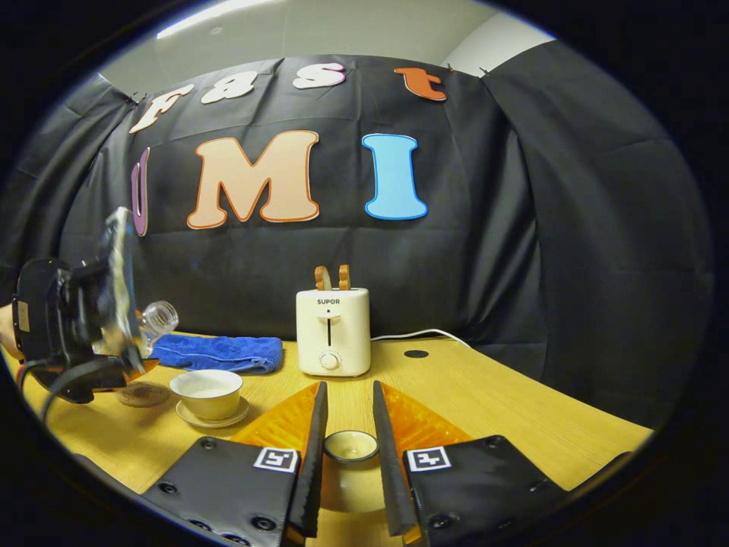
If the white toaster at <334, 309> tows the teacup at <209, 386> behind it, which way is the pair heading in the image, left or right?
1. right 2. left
1
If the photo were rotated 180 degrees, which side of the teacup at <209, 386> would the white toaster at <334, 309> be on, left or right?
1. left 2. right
1
